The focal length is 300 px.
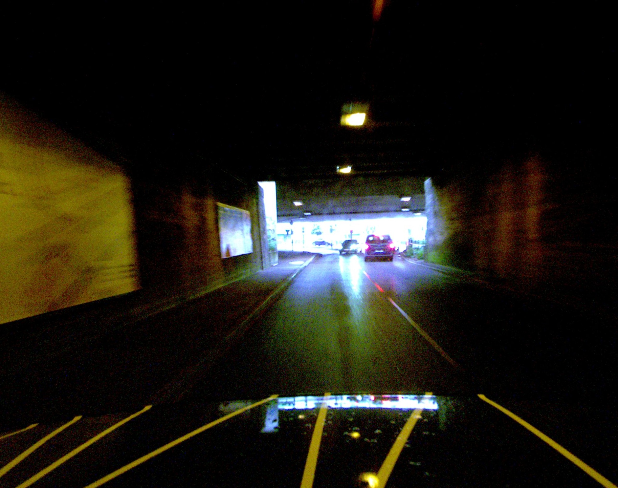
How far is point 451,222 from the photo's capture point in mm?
12463

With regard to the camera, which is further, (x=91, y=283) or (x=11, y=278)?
(x=91, y=283)

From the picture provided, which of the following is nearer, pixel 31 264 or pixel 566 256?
pixel 31 264

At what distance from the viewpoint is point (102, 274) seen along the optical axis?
480 centimetres

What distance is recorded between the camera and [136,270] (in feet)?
18.6

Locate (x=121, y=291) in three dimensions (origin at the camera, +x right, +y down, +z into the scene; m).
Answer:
(-3.07, 0.80, 5.16)

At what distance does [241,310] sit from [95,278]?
291 centimetres

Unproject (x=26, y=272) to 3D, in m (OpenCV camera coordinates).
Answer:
(-3.24, 0.33, 3.69)

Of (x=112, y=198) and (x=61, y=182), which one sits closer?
(x=61, y=182)

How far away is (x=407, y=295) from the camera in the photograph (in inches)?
335

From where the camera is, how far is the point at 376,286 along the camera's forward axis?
34.3 feet

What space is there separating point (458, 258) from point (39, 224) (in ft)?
40.1

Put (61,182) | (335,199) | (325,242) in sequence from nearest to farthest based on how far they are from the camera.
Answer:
1. (61,182)
2. (335,199)
3. (325,242)

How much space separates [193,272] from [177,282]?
818mm

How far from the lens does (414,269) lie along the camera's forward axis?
15089 mm

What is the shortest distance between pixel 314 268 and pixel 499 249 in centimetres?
995

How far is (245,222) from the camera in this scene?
12551 millimetres

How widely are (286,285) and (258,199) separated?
597 cm

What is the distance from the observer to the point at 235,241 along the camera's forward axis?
36.7ft

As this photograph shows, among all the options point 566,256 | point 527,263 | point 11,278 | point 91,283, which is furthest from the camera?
point 527,263

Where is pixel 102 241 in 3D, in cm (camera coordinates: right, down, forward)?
(-315, -4, 483)

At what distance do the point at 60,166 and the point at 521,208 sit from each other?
31.7 ft

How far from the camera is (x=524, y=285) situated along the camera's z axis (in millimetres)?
7443
